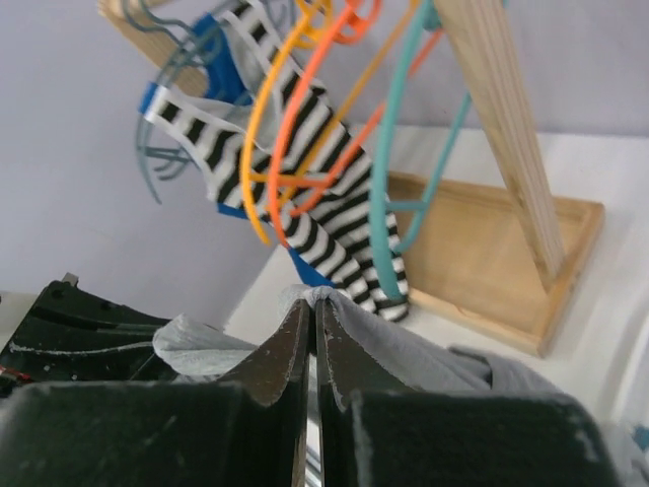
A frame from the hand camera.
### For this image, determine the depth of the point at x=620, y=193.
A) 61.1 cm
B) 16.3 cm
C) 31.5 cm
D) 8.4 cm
A

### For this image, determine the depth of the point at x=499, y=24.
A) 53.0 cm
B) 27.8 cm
B

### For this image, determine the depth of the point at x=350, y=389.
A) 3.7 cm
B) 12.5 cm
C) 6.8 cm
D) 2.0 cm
C

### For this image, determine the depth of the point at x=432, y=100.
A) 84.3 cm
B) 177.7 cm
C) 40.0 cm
A

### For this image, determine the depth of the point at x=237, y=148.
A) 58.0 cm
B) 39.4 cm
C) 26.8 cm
A

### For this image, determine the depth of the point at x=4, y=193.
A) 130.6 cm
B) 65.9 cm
B

